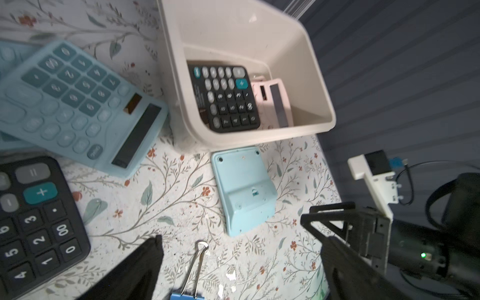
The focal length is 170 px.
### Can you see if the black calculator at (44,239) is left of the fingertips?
Yes

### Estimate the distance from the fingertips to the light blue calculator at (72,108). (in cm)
I estimate 24.0 cm.

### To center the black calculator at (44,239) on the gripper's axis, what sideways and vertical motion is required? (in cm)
Move 19.8 cm left and 6.4 cm down.

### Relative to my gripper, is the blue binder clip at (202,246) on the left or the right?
I'm going with left.

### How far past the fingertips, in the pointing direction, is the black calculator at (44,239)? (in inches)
Estimated 2.0 in.

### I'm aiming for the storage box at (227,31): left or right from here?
My answer: left.

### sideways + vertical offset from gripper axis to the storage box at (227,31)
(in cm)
Go 2.1 cm left and 12.8 cm up.

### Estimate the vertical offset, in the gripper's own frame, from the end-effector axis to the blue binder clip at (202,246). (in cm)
It's 16.0 cm down.

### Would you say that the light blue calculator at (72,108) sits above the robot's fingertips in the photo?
Yes.

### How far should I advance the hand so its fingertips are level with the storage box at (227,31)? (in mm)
291 mm in the pointing direction.

